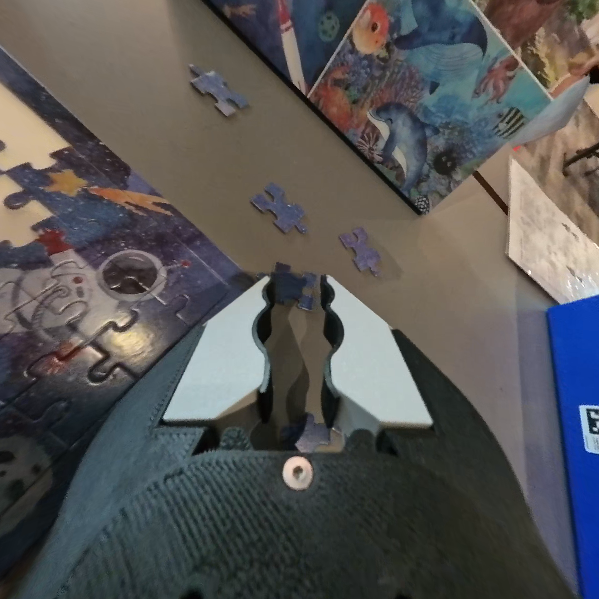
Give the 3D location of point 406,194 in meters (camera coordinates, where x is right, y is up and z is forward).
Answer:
(0.101, 0.099, 0.237)

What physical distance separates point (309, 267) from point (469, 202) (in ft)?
0.826

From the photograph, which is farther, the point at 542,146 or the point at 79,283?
the point at 542,146

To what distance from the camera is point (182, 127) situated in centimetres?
16.2

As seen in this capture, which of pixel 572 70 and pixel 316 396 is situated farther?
pixel 572 70

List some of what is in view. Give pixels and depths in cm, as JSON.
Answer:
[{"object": "worktop", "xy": [162, 113], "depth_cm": 15.9}]

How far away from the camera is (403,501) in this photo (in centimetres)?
4.6

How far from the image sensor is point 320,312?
16.7 cm

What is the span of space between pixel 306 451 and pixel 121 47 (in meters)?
0.271

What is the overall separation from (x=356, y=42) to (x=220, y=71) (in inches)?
4.24

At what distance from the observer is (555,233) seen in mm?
383

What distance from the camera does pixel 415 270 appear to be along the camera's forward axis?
221mm

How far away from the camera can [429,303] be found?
217 mm

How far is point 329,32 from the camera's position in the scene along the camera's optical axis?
7.67 inches

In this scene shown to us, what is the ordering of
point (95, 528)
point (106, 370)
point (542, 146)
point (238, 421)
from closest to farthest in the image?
1. point (95, 528)
2. point (238, 421)
3. point (106, 370)
4. point (542, 146)

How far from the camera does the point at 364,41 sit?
0.193 meters

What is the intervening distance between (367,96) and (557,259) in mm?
362

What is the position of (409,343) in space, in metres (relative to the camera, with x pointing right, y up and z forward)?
(0.038, -0.015, 0.087)
